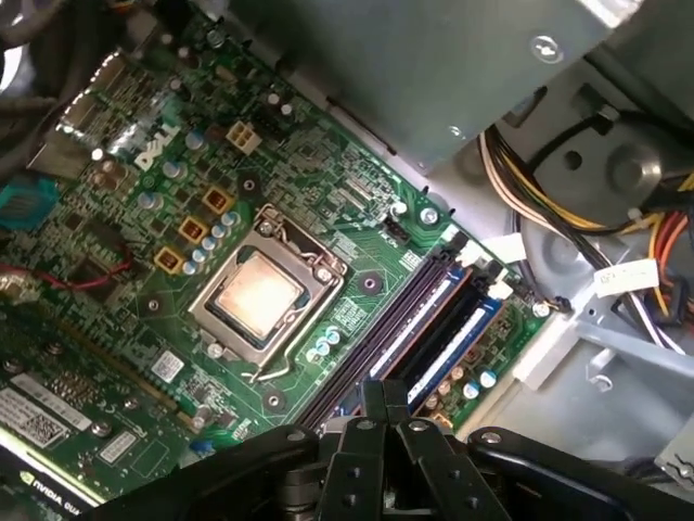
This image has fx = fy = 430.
1. is the CPU socket thinner than 3 centimeters across
(Y/N)
N
